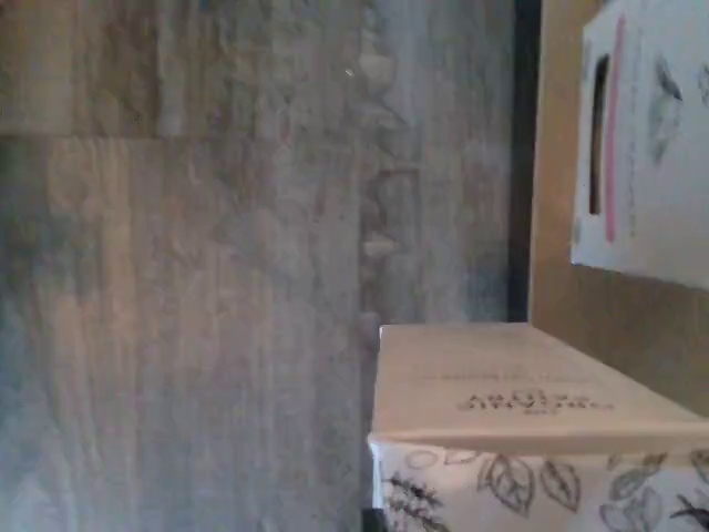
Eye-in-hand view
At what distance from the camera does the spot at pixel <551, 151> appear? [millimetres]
352 mm.

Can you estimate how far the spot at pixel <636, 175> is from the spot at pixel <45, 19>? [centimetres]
35.7 cm.

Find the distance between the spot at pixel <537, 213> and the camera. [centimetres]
35.6 cm.

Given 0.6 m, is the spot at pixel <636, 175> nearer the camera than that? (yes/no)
Yes.

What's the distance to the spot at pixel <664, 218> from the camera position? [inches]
9.4 in.

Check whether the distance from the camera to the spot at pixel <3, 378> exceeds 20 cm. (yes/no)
Yes.

